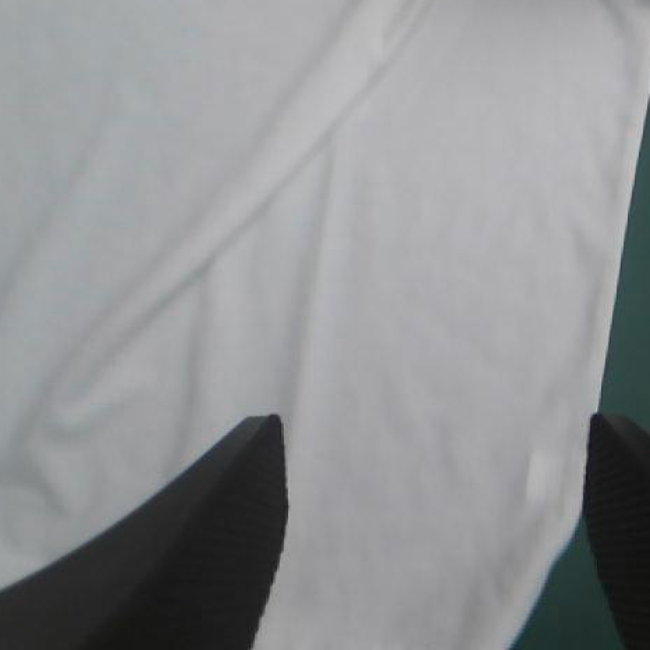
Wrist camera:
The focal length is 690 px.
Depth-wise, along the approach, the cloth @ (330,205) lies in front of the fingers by 0.19 metres.
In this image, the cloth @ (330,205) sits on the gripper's left.
